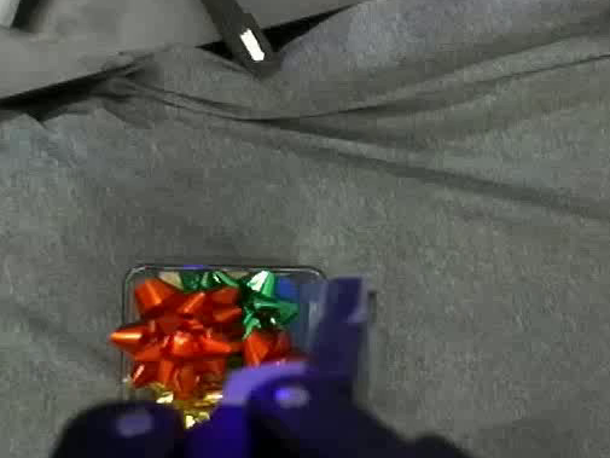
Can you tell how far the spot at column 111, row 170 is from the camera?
Approximately 533 millimetres
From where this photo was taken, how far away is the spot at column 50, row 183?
Approximately 532 millimetres
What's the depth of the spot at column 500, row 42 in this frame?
Approximately 516 millimetres
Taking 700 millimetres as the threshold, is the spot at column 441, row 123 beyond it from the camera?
No
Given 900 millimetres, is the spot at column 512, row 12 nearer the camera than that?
Yes
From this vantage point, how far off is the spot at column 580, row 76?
Approximately 541 millimetres
